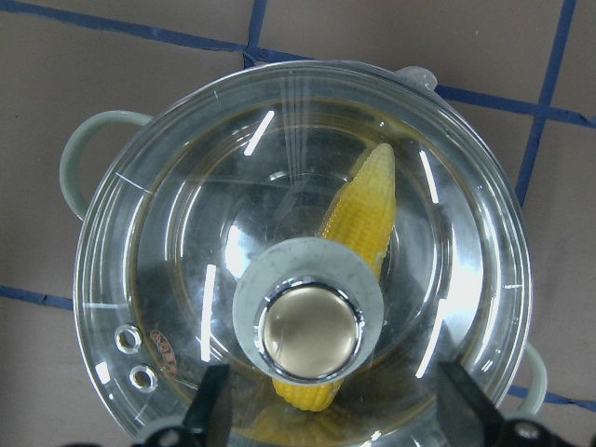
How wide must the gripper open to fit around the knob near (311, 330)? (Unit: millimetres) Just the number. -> 38
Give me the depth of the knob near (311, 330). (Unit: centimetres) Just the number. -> 17.2
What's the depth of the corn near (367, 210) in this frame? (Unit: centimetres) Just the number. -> 27.1
